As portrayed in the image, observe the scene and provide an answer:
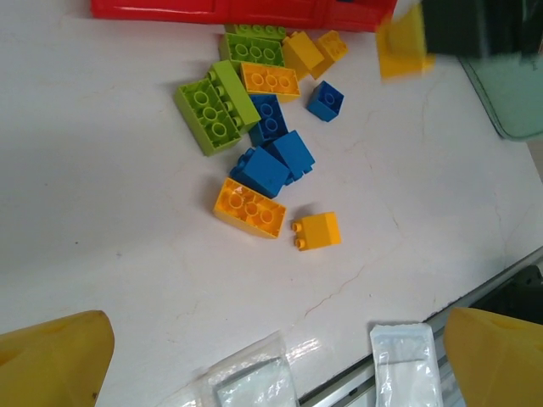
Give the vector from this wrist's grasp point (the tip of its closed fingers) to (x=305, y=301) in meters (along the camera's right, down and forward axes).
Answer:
(0.031, 0.060, 0.228)

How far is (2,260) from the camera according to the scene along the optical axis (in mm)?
219

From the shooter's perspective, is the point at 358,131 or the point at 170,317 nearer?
the point at 170,317

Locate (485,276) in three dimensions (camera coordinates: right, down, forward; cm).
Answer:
(30.6, 10.6, 47.3)

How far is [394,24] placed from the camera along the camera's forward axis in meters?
0.23

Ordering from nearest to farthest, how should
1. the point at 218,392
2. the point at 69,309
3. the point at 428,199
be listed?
the point at 69,309, the point at 218,392, the point at 428,199

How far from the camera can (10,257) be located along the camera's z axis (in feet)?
0.72

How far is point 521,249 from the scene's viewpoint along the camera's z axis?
1.762 feet

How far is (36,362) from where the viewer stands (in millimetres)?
66

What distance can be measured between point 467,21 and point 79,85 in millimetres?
280

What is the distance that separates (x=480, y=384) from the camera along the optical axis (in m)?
0.08

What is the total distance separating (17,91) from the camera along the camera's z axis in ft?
0.81

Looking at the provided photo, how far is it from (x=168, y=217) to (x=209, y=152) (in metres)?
0.07

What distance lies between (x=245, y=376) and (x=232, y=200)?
14.5 cm

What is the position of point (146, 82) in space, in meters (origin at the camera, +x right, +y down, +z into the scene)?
(-0.112, -0.108, 0.296)

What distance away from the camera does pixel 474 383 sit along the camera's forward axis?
0.08m

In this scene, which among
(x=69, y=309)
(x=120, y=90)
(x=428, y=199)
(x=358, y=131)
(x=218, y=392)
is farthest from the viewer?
(x=428, y=199)

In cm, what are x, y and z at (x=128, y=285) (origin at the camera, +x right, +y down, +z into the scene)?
(-10.8, 6.2, 25.1)

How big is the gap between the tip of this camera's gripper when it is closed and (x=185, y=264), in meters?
0.20

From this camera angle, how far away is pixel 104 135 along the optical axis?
0.27 m

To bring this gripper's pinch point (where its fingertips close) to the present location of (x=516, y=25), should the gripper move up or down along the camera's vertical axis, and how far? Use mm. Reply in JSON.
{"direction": "up", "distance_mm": 135}

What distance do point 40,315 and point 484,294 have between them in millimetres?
515

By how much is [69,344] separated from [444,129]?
21.72 inches

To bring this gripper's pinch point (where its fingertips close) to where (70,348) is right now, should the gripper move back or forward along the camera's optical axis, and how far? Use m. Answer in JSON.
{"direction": "back", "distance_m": 0.017}

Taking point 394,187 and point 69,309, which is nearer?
point 69,309

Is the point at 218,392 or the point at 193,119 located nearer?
the point at 218,392

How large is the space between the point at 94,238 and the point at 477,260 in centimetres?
48.4
